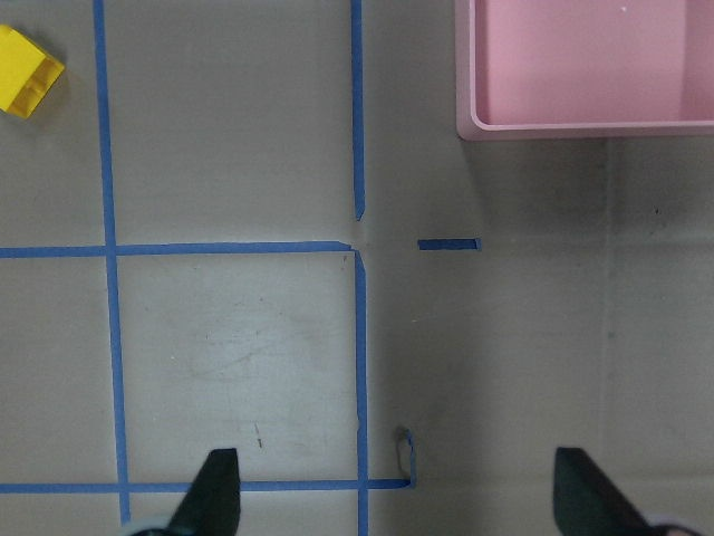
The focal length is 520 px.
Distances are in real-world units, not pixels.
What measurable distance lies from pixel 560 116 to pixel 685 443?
0.348 meters

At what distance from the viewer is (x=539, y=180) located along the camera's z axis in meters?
0.494

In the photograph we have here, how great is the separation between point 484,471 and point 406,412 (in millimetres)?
100

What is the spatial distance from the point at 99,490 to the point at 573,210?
547 millimetres

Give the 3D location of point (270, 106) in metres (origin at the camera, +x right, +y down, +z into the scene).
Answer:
(-0.084, -0.155, 0.489)

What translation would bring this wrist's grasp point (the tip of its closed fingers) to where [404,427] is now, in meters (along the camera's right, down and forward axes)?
(0.032, 0.099, 0.356)

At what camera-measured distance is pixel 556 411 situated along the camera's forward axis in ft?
1.687

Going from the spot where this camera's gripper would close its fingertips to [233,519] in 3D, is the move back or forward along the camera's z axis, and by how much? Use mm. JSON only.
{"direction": "back", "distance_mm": 21}

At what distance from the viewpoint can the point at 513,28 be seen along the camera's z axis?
0.478 m

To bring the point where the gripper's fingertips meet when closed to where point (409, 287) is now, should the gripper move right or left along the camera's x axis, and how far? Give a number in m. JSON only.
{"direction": "right", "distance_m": 0.036}

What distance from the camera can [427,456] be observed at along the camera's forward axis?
0.519m

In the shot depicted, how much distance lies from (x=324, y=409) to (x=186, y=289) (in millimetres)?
179

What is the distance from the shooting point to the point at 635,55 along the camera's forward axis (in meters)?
0.480

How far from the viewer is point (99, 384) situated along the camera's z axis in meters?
0.512

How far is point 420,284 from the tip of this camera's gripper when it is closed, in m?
0.349

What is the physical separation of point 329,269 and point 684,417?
38.3 centimetres

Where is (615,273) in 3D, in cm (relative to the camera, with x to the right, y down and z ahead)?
(24.8, 0.3, 50.2)

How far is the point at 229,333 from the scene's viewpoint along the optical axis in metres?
0.508

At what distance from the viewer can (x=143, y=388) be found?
0.513 metres

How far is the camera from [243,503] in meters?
0.523

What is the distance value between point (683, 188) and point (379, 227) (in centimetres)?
29.3

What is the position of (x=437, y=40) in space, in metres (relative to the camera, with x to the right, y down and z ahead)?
(0.073, -0.214, 0.483)
